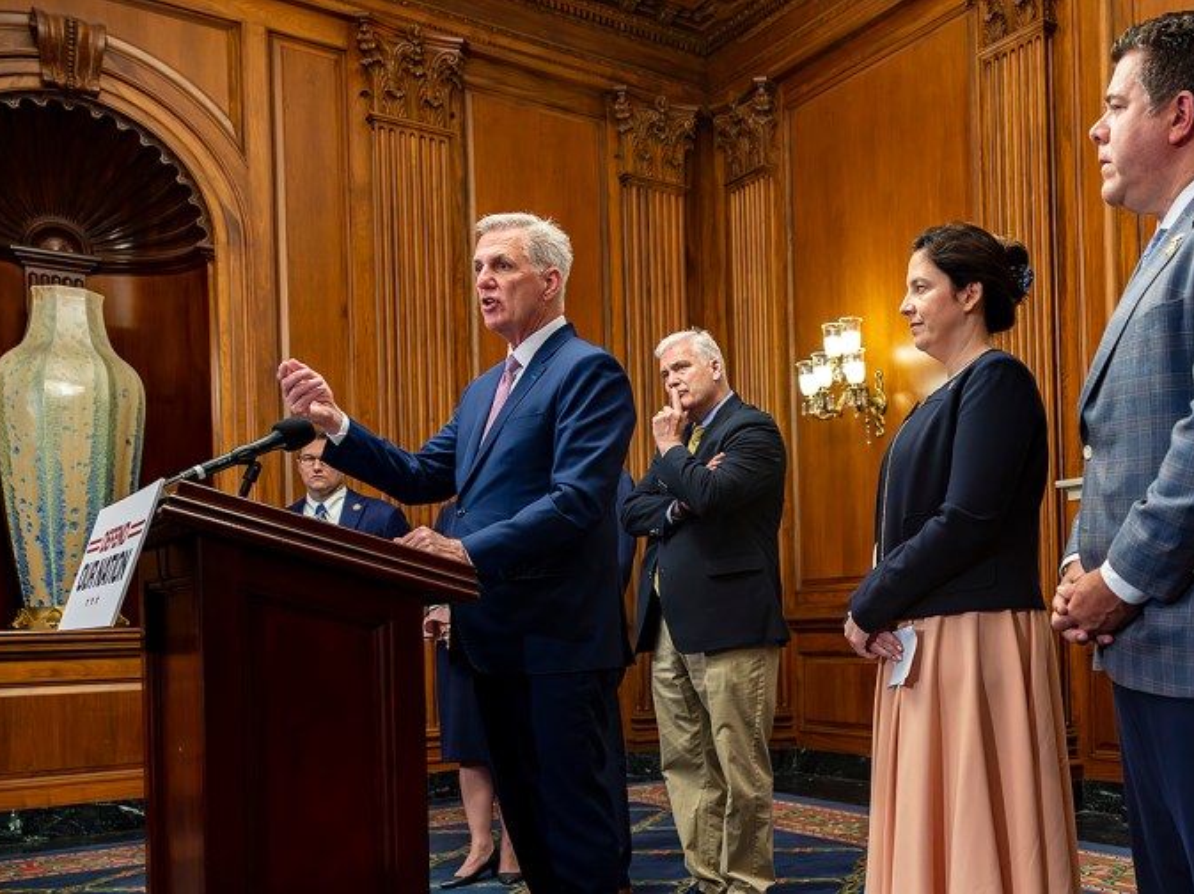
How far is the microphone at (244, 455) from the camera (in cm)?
195.0
